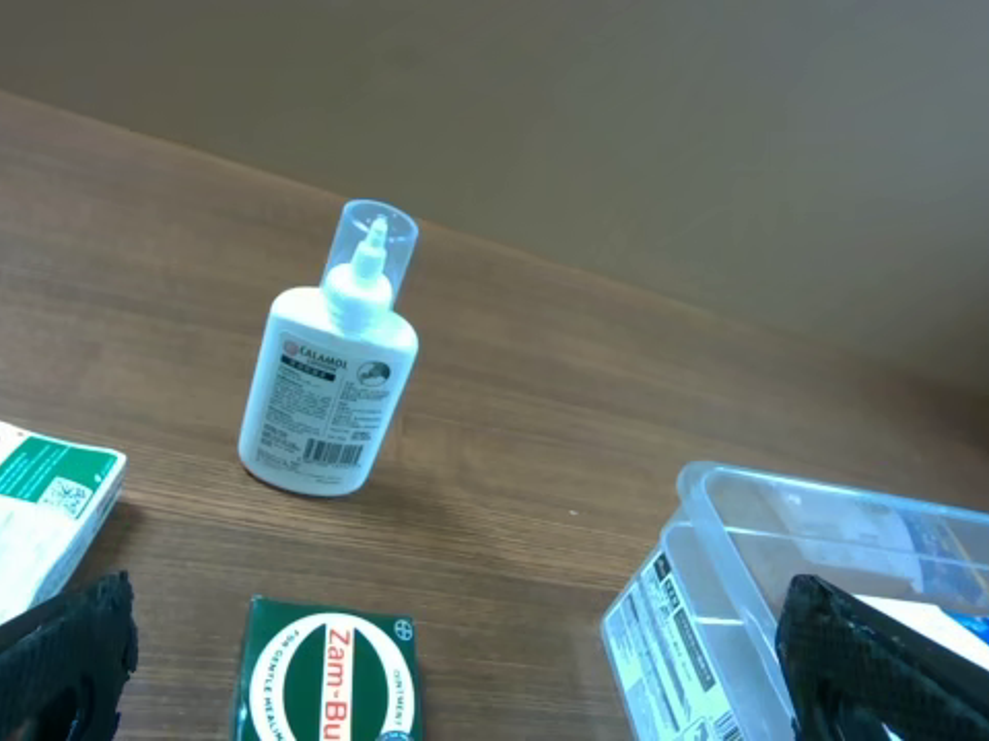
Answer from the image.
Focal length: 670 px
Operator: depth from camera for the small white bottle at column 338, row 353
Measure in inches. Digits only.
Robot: 10.4
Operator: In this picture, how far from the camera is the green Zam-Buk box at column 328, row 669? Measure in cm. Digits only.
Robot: 22.4
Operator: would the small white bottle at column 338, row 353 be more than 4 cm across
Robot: Yes.
